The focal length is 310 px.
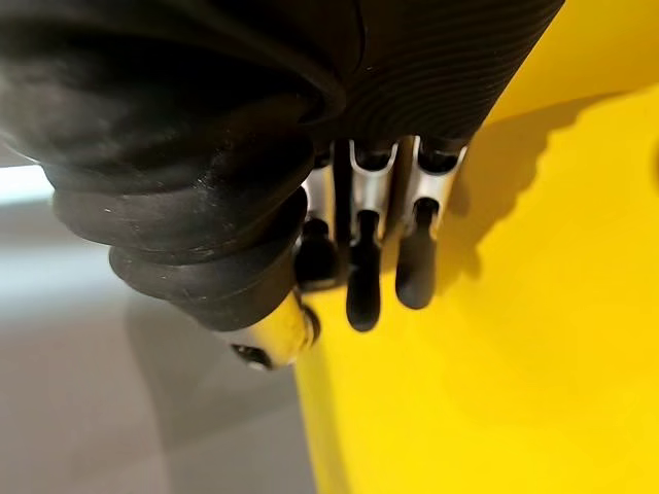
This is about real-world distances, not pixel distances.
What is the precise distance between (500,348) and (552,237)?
43 mm

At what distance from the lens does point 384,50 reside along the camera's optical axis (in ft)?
0.199

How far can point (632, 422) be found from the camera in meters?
0.092

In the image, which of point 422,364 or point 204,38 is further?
point 422,364

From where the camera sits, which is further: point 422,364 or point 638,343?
point 422,364

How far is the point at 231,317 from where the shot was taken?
94mm

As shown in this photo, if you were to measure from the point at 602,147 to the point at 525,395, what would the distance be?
0.118m

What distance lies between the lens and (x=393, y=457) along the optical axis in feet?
0.457

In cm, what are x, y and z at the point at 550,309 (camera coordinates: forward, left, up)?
(10.6, -7.8, -1.7)

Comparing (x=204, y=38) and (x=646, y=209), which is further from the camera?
(x=646, y=209)

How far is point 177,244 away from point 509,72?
0.080 m

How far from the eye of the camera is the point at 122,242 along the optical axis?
6.3 cm

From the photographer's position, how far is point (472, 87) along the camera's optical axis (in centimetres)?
7.0

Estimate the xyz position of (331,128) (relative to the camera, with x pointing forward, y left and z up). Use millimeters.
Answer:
(82, -3, 35)

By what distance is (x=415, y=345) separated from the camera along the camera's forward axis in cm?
13.7

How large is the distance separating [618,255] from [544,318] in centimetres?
2.9

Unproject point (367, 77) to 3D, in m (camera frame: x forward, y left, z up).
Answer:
(0.067, -0.010, 0.039)

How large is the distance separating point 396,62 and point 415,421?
13.3 cm

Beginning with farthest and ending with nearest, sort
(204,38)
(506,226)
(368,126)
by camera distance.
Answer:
(506,226)
(368,126)
(204,38)

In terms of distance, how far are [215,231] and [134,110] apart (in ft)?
0.079

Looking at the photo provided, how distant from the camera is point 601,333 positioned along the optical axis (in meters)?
0.096

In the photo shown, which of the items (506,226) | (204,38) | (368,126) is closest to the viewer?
(204,38)

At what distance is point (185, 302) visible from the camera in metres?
0.087
